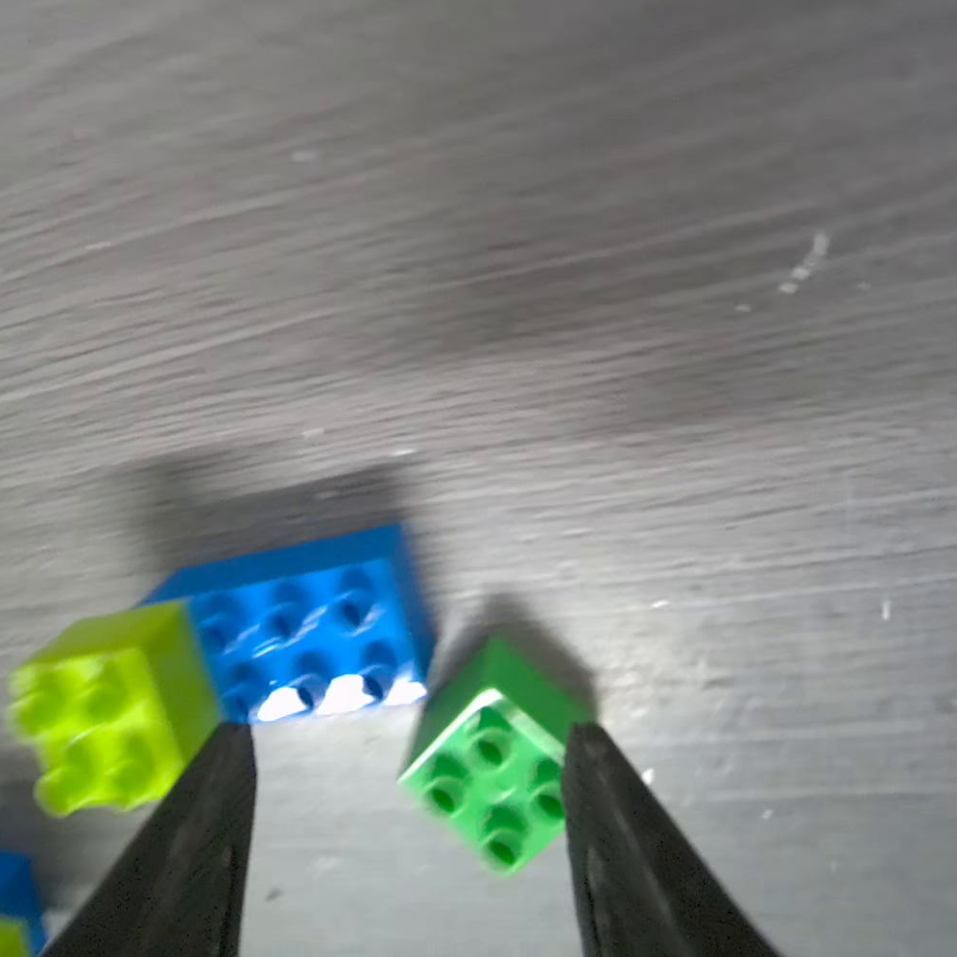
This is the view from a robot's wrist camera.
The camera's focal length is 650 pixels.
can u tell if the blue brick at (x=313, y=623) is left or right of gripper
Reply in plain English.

Left for the blue brick at (x=313, y=623).

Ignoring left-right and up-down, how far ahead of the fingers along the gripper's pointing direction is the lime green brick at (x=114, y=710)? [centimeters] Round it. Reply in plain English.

Approximately 3 cm.

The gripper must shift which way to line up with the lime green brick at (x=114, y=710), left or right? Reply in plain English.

Pretty sure it's left.

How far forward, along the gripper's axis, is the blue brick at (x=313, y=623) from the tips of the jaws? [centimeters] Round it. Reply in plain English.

The blue brick at (x=313, y=623) is 4 cm ahead.

